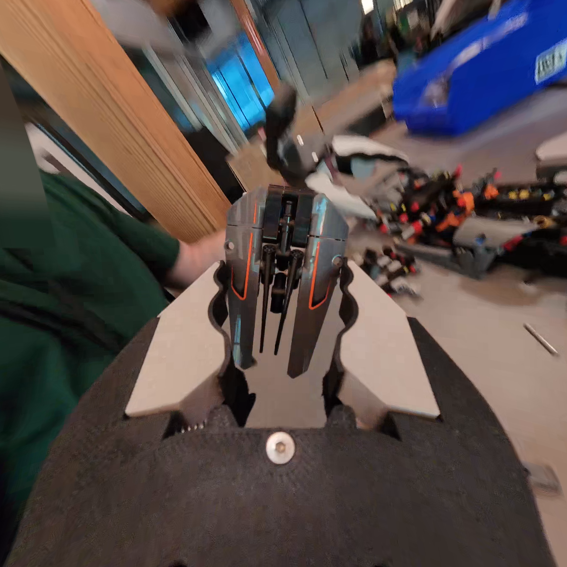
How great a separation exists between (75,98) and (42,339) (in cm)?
64.0

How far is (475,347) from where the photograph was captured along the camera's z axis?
17.2 cm

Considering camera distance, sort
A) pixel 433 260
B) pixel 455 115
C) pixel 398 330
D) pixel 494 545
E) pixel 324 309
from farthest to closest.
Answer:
pixel 455 115, pixel 433 260, pixel 324 309, pixel 398 330, pixel 494 545

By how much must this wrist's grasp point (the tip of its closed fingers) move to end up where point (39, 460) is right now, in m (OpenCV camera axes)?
(-0.214, 0.170, 0.056)

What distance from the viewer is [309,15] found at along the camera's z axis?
480.1 cm

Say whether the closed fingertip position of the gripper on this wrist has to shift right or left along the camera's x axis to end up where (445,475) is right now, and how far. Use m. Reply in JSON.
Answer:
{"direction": "right", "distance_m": 0.031}

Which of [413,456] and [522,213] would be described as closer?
[413,456]

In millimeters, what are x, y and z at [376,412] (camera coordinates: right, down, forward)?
(25, 35, 64)

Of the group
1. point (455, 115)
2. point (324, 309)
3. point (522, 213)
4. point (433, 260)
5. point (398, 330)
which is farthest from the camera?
point (455, 115)

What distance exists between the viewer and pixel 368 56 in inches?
165.84

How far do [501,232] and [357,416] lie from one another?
0.189 metres

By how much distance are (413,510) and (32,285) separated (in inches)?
14.22

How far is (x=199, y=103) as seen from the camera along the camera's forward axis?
430.0cm

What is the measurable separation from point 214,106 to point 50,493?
5.839 meters

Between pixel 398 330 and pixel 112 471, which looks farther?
pixel 398 330

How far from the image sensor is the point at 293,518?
0.133 ft

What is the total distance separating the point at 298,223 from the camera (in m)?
0.124

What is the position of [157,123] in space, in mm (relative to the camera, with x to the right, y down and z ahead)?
(-341, -433, 645)

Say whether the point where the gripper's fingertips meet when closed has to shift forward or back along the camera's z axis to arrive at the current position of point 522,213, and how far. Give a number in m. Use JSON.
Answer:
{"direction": "forward", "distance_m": 0.044}

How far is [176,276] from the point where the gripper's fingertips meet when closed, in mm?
397

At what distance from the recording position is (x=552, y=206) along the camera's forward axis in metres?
0.182

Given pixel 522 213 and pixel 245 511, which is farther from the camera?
pixel 522 213

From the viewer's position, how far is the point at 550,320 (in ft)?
0.526

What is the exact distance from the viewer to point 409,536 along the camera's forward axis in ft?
0.127

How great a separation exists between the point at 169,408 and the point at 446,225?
27.6cm

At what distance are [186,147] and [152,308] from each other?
1.985 ft

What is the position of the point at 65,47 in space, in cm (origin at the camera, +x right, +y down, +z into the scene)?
(-46.4, -50.1, 50.6)
